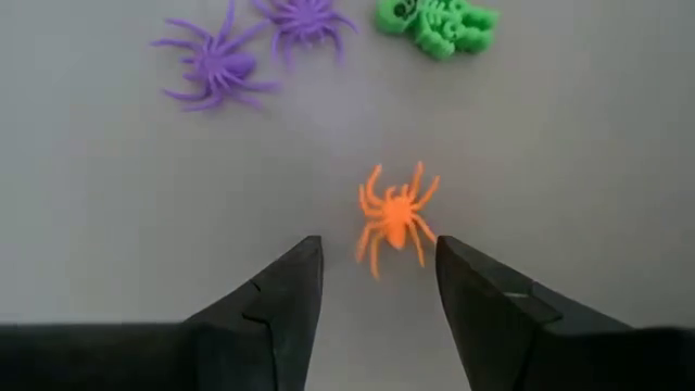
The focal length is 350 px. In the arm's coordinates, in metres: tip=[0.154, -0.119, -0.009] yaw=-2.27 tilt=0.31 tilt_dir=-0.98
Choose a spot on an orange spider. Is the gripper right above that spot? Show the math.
Orange spider: pixel (393, 218)
Going straight down, the gripper lands at: (375, 246)
Offset right in the image ~ 0.006 m
Offset up in the image ~ 0.010 m
Image right, in the arm's axes = (cos(yaw), sin(yaw)) = (cos(-2.27), sin(-2.27)) = (-0.644, -0.765)
Image up, in the arm's axes = (-sin(yaw), cos(yaw)) = (0.765, -0.644)
Move = offset right * image right + offset up * image up = 0.006 * (-0.644, -0.765) + 0.010 * (0.765, -0.644) = (0.004, -0.011) m
Goal = tip + move = (0.154, -0.119) + (0.004, -0.011) = (0.158, -0.130) m
Distance to move = sqrt(0.004**2 + (-0.011)**2) = 0.012 m
Lined up (within 0.02 m)? 0.012 < 0.02, so yes
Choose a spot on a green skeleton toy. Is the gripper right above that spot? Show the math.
Green skeleton toy: pixel (440, 25)
Going straight down, the gripper lands at: (375, 246)
Offset right in the image ~ 0.020 m
Offset up in the image ~ 0.072 m
Image right, in the arm's axes = (cos(yaw), sin(yaw)) = (cos(-2.27), sin(-2.27)) = (-0.644, -0.765)
Image up, in the arm's axes = (-sin(yaw), cos(yaw)) = (0.765, -0.644)
Move = offset right * image right + offset up * image up = 0.020 * (-0.644, -0.765) + 0.072 * (0.765, -0.644) = (0.042, -0.062) m
Goal = tip + move = (0.154, -0.119) + (0.042, -0.062) = (0.196, -0.181) m
Distance to move = sqrt(0.042**2 + (-0.062)**2) = 0.075 m
Lined up (within 0.02 m)? 0.075 >= 0.02, so no
